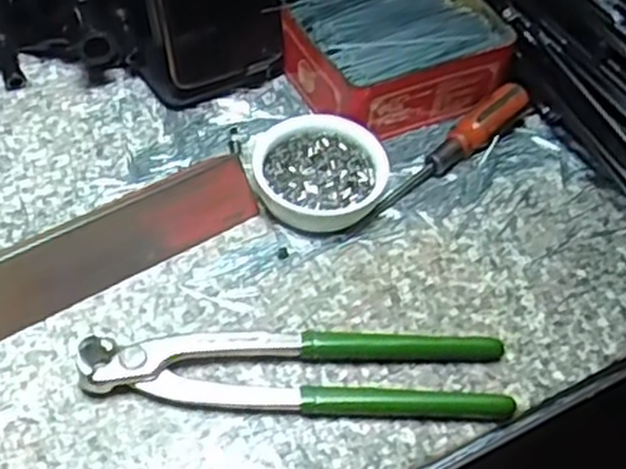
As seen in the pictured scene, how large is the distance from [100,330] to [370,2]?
27.3 centimetres

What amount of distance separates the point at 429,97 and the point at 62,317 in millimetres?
250

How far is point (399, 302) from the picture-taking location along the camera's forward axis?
0.419 meters

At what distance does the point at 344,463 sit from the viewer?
14.06 inches

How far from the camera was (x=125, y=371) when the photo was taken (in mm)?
360

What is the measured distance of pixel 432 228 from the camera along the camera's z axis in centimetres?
45.4

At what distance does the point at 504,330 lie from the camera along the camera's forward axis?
41.3 centimetres

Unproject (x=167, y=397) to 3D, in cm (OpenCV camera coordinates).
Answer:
(-6.7, 7.5, 36.6)

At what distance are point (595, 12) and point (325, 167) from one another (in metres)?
0.186

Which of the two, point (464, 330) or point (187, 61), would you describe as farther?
point (187, 61)

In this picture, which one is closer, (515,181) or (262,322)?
(262,322)

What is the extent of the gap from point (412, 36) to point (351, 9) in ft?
0.137

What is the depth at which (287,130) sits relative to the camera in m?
0.460

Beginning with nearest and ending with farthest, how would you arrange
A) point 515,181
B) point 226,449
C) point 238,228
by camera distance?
1. point 226,449
2. point 238,228
3. point 515,181

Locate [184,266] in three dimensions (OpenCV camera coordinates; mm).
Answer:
(-67, 17, 419)

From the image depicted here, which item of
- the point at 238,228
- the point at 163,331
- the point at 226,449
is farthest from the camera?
the point at 238,228

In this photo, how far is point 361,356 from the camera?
391 mm

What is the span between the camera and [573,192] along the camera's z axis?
0.484 meters

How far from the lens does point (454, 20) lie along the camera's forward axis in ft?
1.719

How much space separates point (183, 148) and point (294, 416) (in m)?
0.184

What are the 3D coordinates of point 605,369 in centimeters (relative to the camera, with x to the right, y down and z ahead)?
(14.5, 6.7, 40.8)

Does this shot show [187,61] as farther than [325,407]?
Yes

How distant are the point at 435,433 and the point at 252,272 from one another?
0.406 feet
